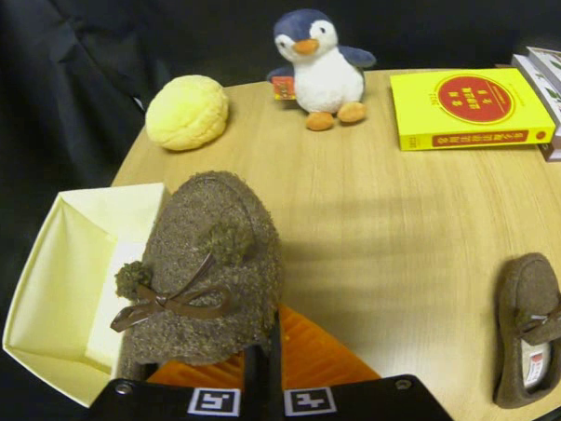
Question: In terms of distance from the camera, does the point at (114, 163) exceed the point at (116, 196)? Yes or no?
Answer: yes

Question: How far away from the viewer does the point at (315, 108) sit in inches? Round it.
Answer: 19 inches

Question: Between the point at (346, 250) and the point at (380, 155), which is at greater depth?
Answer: the point at (380, 155)

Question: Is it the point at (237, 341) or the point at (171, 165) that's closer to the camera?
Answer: the point at (237, 341)

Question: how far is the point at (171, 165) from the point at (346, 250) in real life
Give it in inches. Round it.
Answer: 15 inches

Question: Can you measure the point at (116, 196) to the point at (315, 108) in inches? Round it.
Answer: 14 inches

